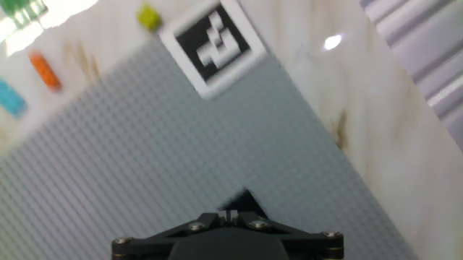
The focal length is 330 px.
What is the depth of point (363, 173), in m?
0.29
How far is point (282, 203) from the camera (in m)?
0.29
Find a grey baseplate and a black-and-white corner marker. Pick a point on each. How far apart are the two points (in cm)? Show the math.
Grey baseplate: pixel (148, 152), depth ~ 29.2 cm
Black-and-white corner marker: pixel (211, 40), depth ~ 28.4 cm
Offset in the image plane ~ 11.3 cm
Depth offset = 29.2 - 28.4 = 0.8 cm
Distance = sqrt(offset in the image plane**2 + depth offset**2) = sqrt(11.3**2 + 0.8**2) = 11.3 cm
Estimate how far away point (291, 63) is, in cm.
28.8
